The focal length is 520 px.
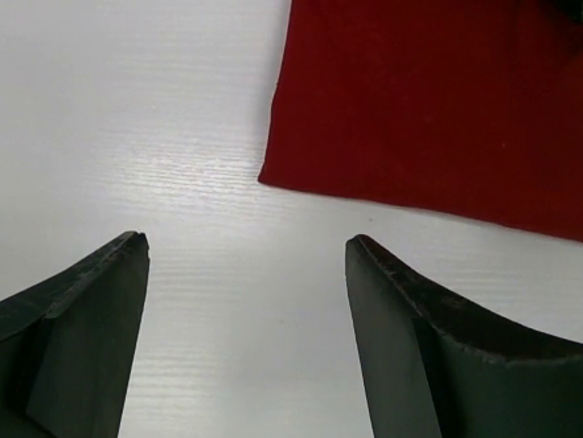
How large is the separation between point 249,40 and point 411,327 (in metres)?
0.25

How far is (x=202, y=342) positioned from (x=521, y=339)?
24.6 cm

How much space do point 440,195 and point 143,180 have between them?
0.17m

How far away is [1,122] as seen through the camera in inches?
11.76

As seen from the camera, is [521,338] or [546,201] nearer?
[521,338]

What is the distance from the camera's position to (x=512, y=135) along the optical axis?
0.29 meters

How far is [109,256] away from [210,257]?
0.18 meters

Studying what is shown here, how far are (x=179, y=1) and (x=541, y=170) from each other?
23.0 centimetres

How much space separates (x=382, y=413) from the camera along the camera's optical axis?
4.41 inches

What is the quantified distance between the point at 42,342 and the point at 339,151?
228 mm

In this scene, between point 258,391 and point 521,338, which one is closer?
point 521,338

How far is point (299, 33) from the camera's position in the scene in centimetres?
29.4

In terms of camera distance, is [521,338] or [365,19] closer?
[521,338]

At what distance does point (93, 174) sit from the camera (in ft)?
0.98

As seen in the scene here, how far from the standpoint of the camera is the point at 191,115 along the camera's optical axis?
0.983 ft

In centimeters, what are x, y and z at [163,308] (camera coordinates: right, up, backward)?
(-7.5, -5.2, -30.0)

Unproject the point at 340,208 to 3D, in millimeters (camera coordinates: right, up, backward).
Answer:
(28, 6, -301)

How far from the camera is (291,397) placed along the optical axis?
0.30 meters

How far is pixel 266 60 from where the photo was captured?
30.0 centimetres

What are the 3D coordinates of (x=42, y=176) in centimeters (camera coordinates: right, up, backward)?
(-14.8, 2.5, -29.9)

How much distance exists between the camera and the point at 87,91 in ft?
0.98
